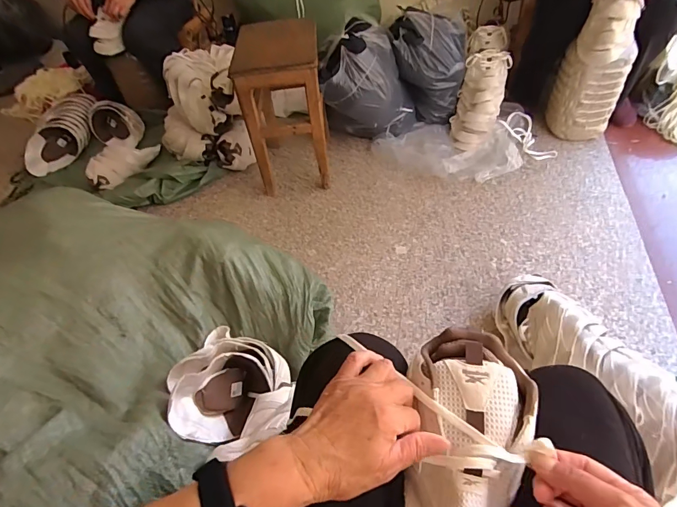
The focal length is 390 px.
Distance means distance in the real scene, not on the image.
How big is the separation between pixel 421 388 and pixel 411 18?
1.350 meters

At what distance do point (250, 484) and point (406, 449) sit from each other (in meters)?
0.124

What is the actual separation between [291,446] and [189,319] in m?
0.567

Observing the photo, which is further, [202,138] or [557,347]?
[202,138]

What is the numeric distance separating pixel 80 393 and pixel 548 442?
67.2cm

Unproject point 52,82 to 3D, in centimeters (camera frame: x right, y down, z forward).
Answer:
(-120.9, -72.2, 164.4)

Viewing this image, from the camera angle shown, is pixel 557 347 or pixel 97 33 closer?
pixel 557 347

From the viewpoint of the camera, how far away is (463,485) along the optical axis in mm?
327

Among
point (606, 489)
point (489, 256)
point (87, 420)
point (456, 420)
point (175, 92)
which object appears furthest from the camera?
point (175, 92)

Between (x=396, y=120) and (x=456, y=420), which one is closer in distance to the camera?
(x=456, y=420)

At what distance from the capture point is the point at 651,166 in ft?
4.227

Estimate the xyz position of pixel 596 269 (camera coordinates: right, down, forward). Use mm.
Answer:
(670, 42, 1010)

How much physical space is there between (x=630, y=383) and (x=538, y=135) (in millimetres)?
999

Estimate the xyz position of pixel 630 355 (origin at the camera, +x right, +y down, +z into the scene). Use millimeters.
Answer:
(540, 189, 721)

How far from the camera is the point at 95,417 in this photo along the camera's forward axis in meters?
0.599

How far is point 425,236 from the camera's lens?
3.708 ft

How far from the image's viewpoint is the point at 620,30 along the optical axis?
112.0 centimetres

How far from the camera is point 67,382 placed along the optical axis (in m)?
0.636

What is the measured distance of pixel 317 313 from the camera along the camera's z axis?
2.884ft

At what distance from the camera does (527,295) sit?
0.832m

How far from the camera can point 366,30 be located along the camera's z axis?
4.198ft

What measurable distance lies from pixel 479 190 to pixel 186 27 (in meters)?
1.344

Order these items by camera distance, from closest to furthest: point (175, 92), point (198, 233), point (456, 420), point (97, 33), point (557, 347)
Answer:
point (456, 420) → point (557, 347) → point (198, 233) → point (175, 92) → point (97, 33)
